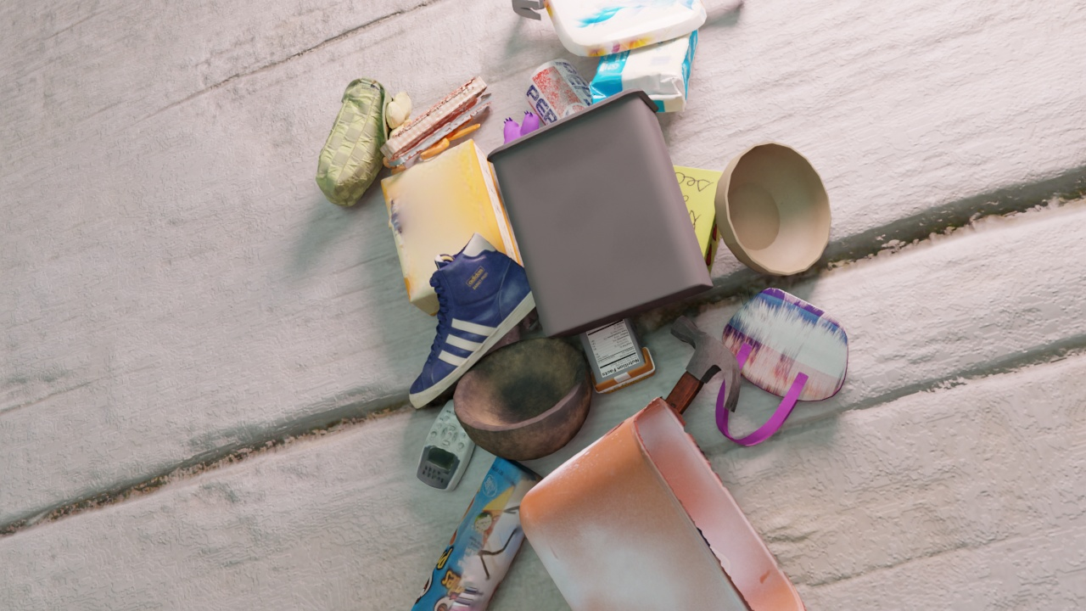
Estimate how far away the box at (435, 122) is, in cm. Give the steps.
Edges: (383, 156), (487, 86)
True size ≈ 17.2 cm
Apparent size = √((487 - 383)² + (156 - 86)²) = 125 px
Focal length ≈ 780 px
Distance from the camera = focal length × true size / apparent size = 780 × 17.2 / 125 = 107.3 cm
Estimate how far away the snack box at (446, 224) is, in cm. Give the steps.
Edges: (388, 176), (434, 315)
True size ≈ 19.5 cm
Apparent size = √((434 - 388)² + (315 - 176)²) = 146 px
Distance from the camera = focal length × true size / apparent size = 780 × 19.5 / 146 = 104.2 cm
